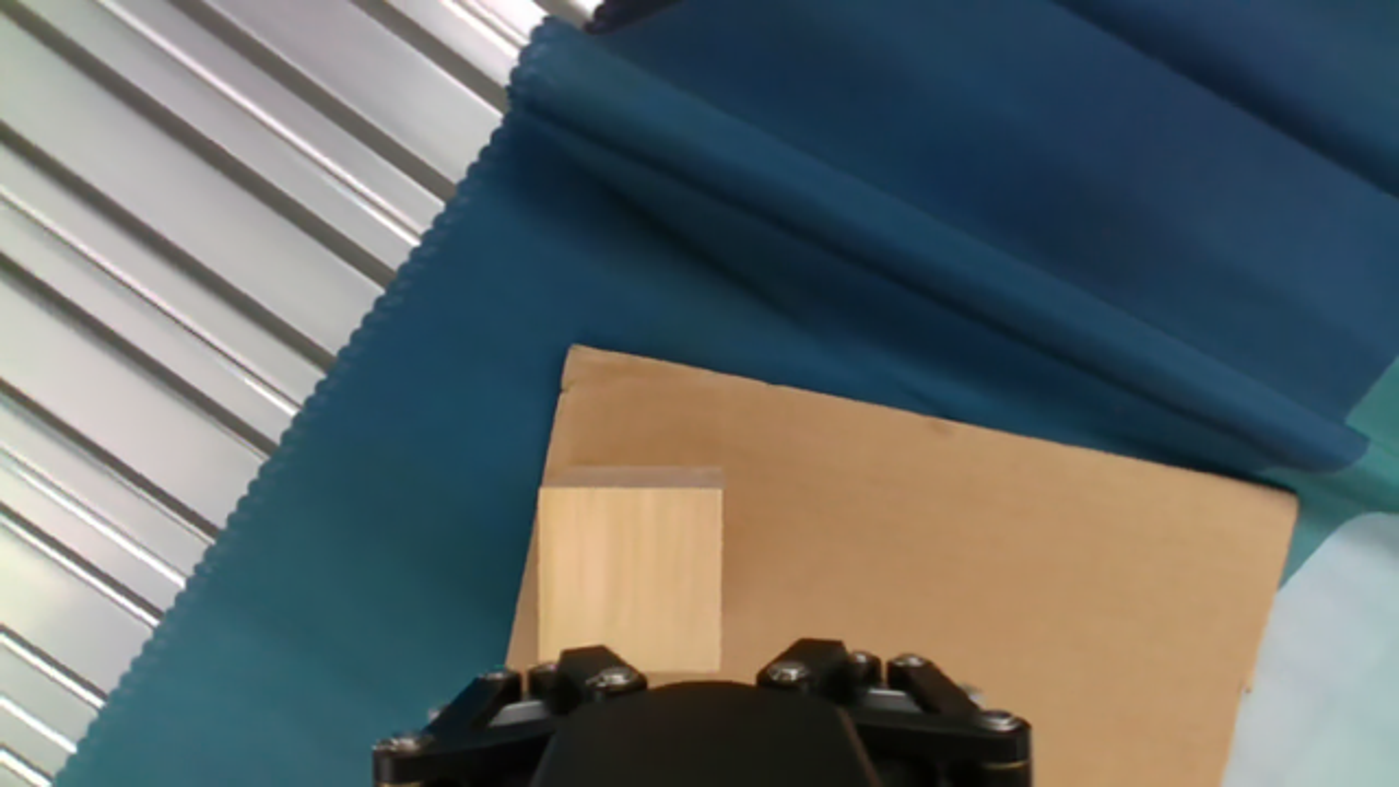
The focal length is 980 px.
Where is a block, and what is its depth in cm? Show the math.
Position in the image: (628, 534)
Edge pixels: (538, 570), (720, 570)
Apparent span = 720 − 538 = 182 px
True span ≈ 5.8 cm
Depth = focal length × true span ÷ apparent span = 980 × 5.8 ÷ 182 = 31.2 cm
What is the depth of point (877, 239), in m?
0.34
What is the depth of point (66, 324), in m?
0.37
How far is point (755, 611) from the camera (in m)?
0.38
